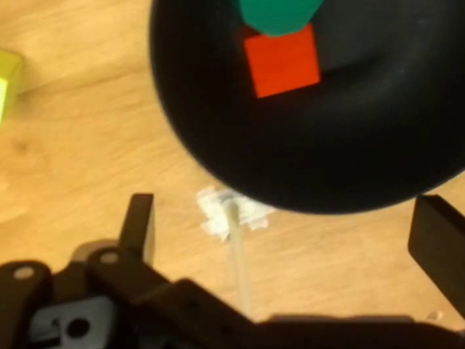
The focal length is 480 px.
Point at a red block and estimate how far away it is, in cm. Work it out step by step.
Pixel: (280, 55)
Opposite edges: (250, 67), (315, 52)
Size in the image = √((315 - 250)² + (67 - 52)²) = 67 px
True size ≈ 3.3 cm
Distance = focal length · true size / size in the image = 480 · 3.3 / 67 = 23.6 cm
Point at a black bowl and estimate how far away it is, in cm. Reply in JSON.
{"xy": [440, 18], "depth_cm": 24.7}
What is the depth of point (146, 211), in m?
0.14
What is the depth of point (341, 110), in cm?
27.3
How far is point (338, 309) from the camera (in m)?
0.37
